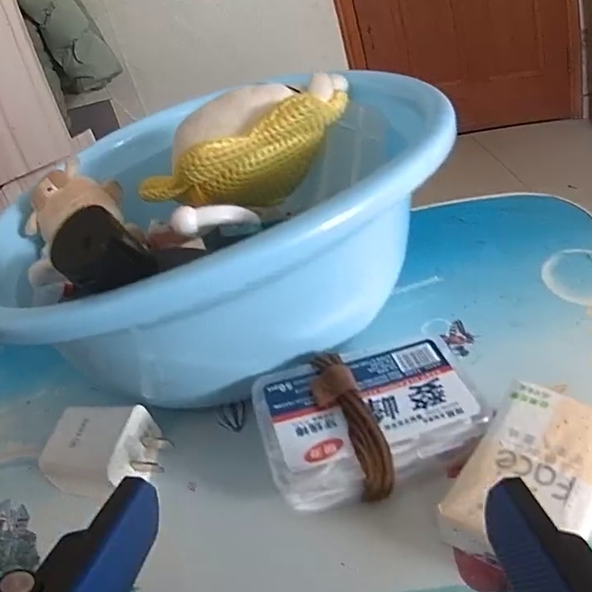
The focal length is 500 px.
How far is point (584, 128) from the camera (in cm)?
154.1
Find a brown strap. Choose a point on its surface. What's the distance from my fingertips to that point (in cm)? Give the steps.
Where the fingertips would meet: at (325, 484), depth ≈ 12.9 cm
Brown strap: at (334, 387), depth ≈ 17.2 cm
Ahead = object depth - fingertip depth = 17.2 - 12.9 = 4.3 cm
Right of the fingertips ≈ 0.3 cm
Down from the fingertips ≈ -2.3 cm
Total distance = sqrt(ahead^2 + right^2 + down^2) = sqrt(4.3^2 + 0.3^2 + (-2.3)^2) = 4.9 cm
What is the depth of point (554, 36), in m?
1.377
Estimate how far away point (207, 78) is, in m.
1.395
